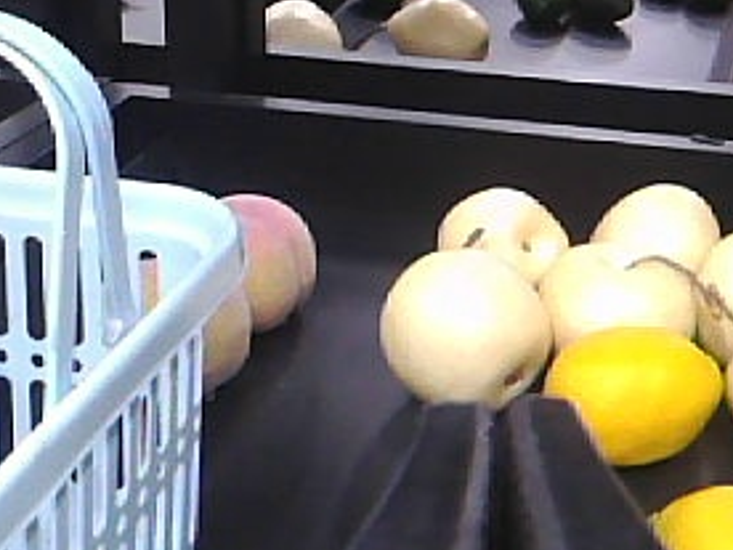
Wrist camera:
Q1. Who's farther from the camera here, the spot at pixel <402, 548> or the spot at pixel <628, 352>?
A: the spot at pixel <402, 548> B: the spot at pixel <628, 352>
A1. B

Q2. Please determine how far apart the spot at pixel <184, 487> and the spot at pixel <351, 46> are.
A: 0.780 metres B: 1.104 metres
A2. A

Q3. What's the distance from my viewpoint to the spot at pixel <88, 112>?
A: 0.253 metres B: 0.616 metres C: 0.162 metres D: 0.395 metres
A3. D

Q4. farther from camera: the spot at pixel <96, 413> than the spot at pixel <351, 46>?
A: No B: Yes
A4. A

